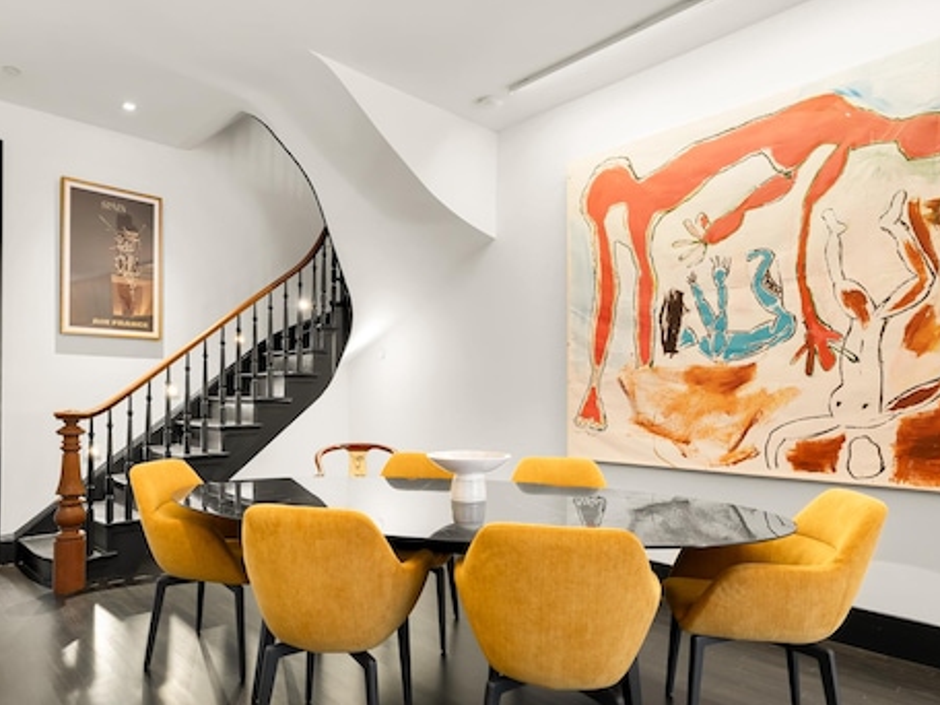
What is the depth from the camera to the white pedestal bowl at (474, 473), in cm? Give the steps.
Edge pixels: (427, 455), (510, 455)
Actual size across the view ~ 29.5 cm
Apparent size = 510 - 427 = 83 px
Focal length ~ 660 px
Depth = focal length * actual size / apparent size = 660 * 29.5 / 83 = 234.6 cm
